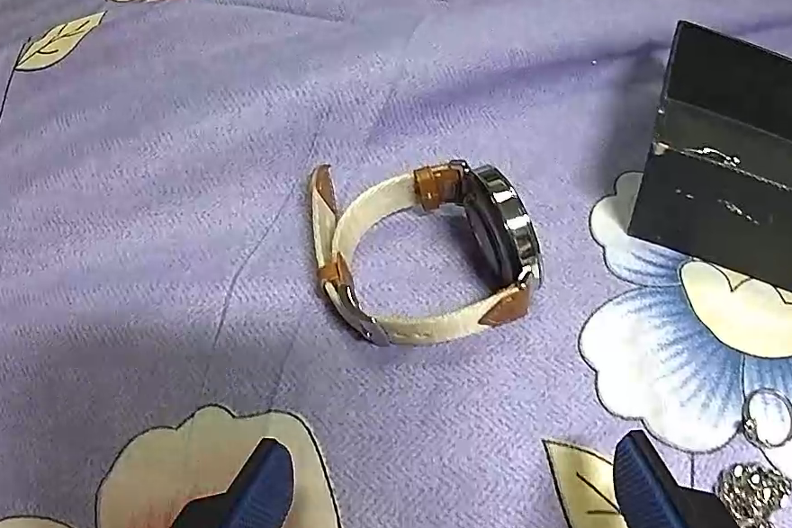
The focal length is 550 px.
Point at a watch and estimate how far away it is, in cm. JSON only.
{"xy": [499, 221], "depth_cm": 15.6}
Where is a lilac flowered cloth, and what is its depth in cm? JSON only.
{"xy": [4, 273], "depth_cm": 15.1}
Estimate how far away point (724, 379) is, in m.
0.15
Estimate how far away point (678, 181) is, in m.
0.16
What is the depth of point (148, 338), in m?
0.15
